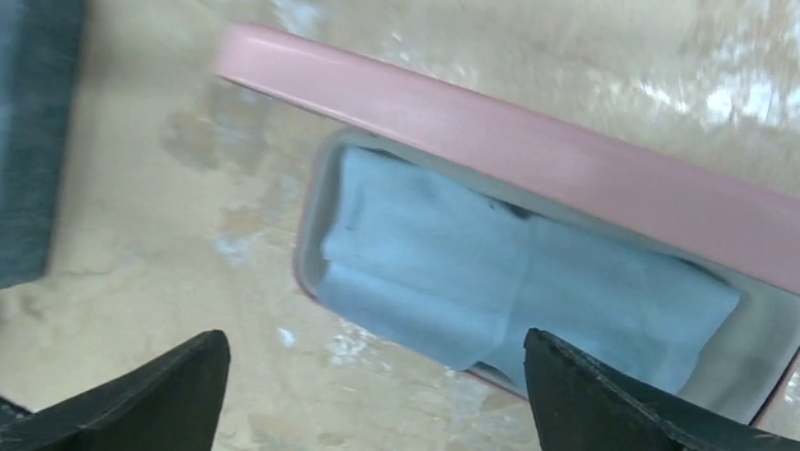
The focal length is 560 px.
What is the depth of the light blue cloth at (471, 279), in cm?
18.6
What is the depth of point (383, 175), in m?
0.20
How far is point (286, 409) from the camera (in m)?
0.25
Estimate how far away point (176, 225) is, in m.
0.26
